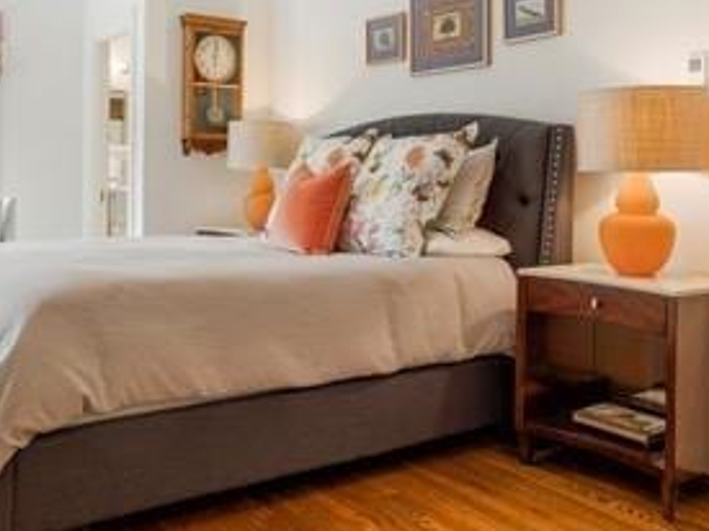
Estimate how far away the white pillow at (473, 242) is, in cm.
308.2
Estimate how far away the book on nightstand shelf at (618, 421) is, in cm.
261.9
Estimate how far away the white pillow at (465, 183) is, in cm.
318.2
